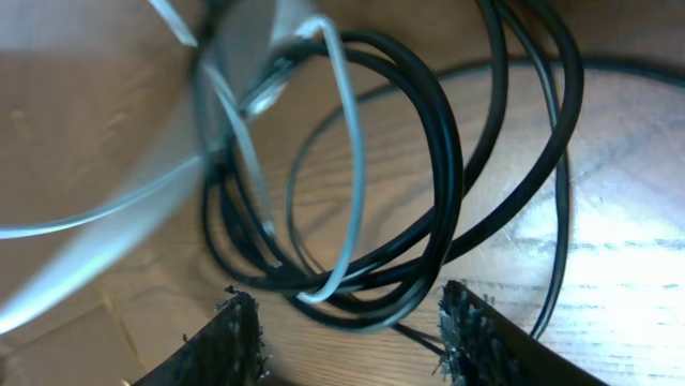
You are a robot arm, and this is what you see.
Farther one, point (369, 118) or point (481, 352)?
Point (369, 118).
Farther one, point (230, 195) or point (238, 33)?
Point (230, 195).
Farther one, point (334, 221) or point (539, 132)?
Point (334, 221).
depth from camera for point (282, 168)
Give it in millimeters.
288 millimeters.
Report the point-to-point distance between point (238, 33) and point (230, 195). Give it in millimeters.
152 millimeters.
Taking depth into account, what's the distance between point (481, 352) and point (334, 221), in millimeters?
206 millimeters.
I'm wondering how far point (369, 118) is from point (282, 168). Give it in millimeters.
99 millimeters.
